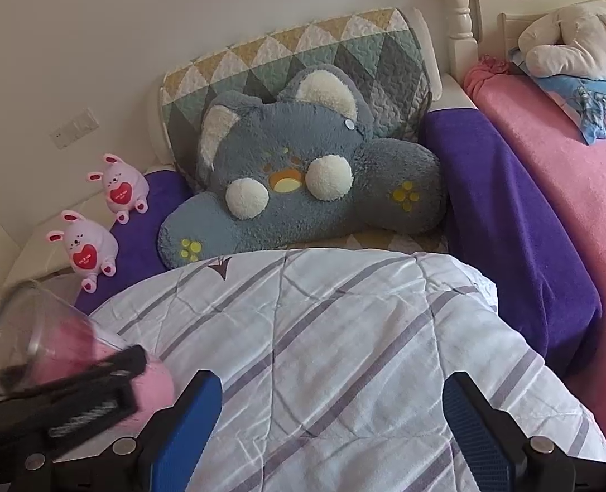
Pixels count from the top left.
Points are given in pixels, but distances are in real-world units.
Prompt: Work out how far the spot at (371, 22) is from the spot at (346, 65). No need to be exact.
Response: ~15 centimetres

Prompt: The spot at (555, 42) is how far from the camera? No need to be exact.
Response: ~58 centimetres

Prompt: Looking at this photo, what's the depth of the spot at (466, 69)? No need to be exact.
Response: ~78 centimetres

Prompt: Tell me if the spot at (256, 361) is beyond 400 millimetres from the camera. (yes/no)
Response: No

